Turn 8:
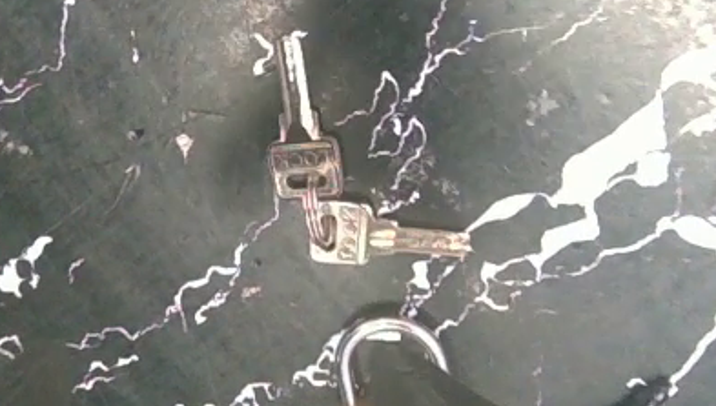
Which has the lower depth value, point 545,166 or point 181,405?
point 545,166
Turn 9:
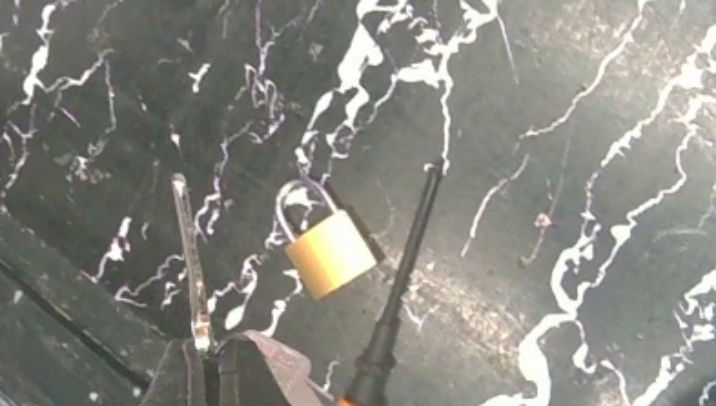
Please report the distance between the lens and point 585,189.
14.4 in
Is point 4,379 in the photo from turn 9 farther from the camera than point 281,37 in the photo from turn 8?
yes
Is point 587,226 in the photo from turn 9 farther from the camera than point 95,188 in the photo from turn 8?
yes
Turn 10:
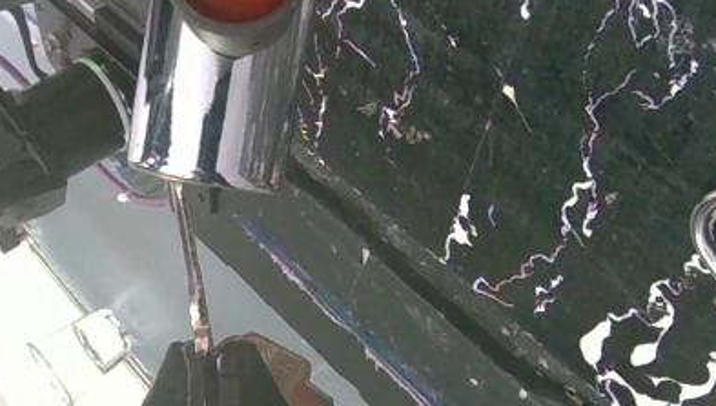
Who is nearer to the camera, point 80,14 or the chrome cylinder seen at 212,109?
the chrome cylinder seen at 212,109
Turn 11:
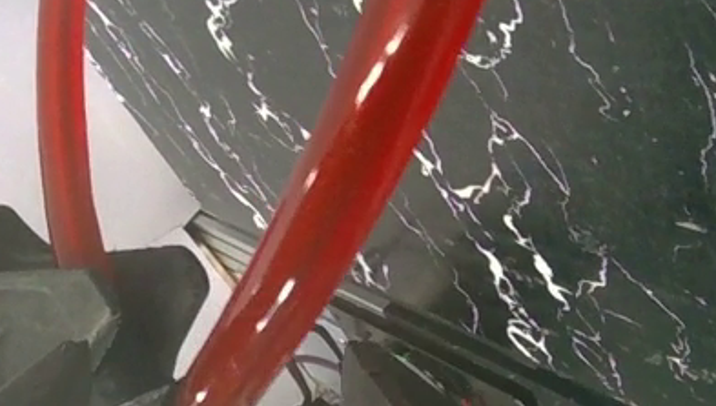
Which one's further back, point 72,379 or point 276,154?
point 276,154
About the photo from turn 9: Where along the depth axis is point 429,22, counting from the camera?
14.9 in
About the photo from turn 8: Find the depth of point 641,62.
7.4 in
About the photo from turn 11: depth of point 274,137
18.3 in
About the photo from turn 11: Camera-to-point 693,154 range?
9.8 in
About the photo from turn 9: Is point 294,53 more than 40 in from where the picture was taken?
no
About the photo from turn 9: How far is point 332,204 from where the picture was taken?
15.4 in
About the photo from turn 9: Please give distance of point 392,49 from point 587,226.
4.7 in
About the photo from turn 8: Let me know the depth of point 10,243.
8.7 in
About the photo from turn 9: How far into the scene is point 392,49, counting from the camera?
15.0 in
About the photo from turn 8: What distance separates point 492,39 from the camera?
7.4 in
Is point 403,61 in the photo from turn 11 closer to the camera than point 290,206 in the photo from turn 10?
yes
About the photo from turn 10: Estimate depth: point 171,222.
22.0 in
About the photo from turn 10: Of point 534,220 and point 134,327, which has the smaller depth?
point 534,220
